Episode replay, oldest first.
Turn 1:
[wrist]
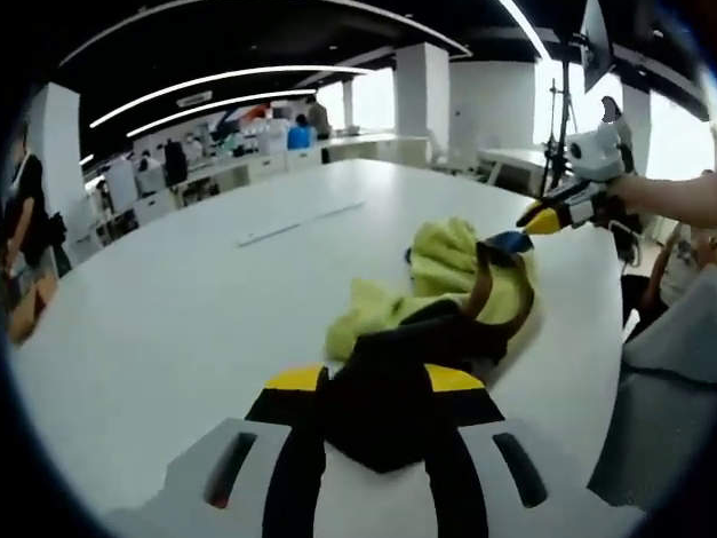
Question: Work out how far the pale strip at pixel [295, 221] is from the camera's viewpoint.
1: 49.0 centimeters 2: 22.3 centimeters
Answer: 1

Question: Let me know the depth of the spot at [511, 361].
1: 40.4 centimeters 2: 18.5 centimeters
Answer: 2

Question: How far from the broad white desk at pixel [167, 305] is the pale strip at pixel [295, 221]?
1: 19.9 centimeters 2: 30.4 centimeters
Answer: 2

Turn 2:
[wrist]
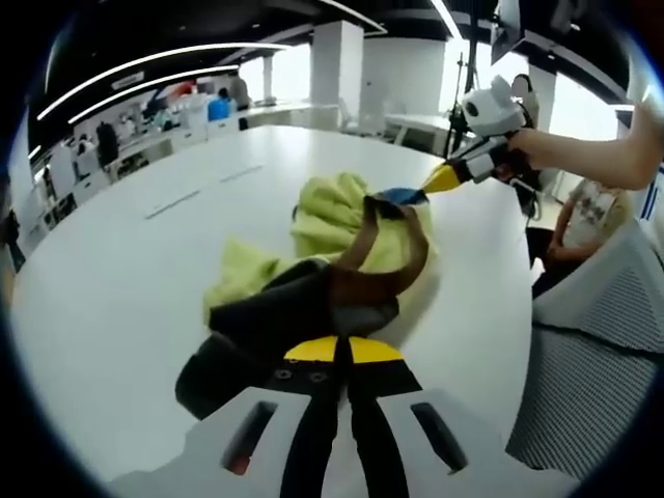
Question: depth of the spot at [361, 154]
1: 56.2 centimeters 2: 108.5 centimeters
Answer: 1

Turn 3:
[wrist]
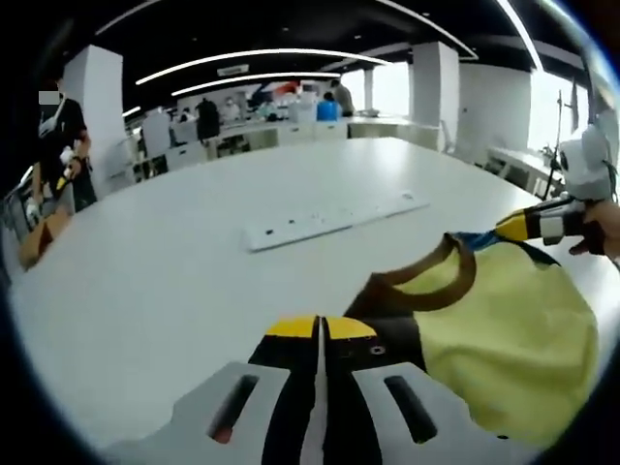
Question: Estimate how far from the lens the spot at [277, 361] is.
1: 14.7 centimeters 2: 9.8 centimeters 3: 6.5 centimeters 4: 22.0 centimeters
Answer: 3

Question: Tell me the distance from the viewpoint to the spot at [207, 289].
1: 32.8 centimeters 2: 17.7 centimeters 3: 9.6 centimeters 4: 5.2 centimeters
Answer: 2

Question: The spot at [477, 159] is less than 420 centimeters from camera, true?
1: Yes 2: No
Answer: 1

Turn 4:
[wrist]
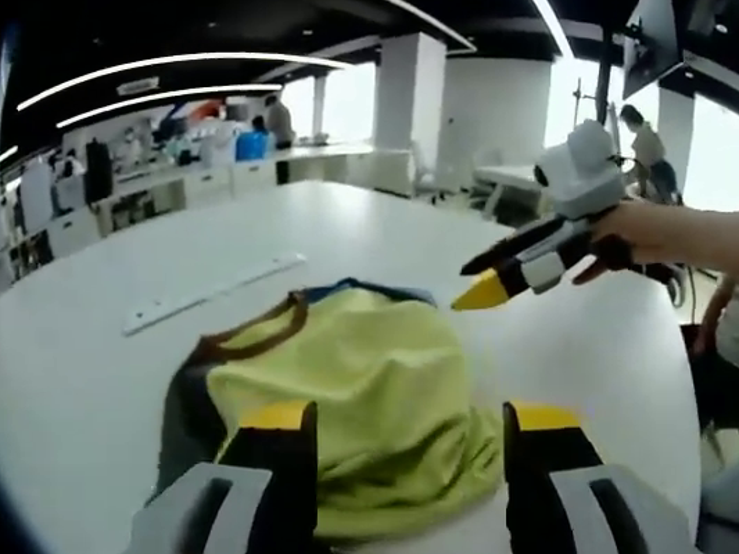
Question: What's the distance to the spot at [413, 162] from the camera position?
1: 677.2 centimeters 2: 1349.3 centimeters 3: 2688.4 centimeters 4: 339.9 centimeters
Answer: 4

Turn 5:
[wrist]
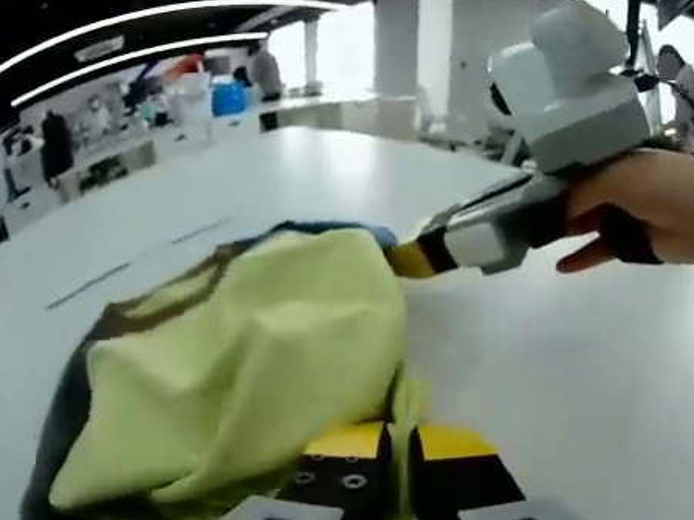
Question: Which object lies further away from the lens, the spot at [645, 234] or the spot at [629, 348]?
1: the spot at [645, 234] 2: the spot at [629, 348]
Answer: 2

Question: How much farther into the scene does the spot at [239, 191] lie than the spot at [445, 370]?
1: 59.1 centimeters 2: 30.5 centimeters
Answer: 2

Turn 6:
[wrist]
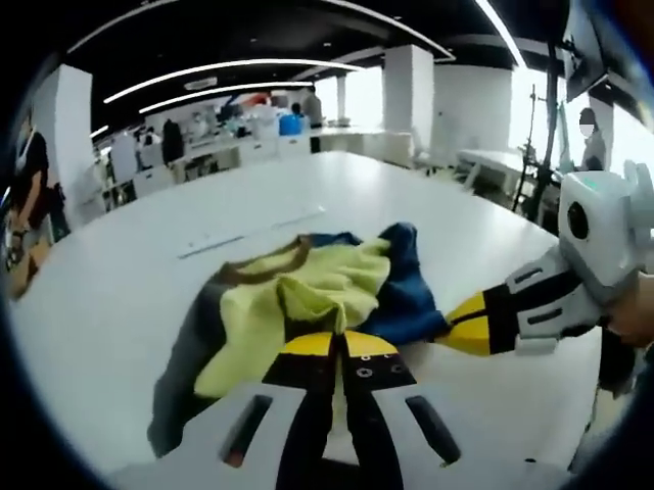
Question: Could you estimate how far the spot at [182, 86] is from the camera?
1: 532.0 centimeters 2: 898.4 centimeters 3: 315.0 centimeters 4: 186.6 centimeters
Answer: 3

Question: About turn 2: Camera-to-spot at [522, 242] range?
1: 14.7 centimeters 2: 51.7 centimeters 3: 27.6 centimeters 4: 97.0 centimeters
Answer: 3

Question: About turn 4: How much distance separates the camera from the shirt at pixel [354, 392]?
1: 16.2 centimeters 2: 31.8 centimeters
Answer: 1

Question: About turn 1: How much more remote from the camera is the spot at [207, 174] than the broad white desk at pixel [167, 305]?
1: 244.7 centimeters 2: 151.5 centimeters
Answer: 2

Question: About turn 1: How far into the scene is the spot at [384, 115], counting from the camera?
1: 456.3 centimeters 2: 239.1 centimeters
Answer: 1

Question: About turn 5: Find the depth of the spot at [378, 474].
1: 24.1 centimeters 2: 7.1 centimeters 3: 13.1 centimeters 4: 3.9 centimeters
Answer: 2

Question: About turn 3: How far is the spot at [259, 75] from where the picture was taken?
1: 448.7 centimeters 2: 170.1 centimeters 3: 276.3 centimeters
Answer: 1

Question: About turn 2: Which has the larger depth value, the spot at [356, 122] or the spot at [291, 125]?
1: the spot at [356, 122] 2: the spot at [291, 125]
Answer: 1

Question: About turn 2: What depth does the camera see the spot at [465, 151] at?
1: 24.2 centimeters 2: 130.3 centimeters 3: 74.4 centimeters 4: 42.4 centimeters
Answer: 1

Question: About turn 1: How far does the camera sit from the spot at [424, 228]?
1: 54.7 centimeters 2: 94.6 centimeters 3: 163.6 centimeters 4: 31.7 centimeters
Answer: 4

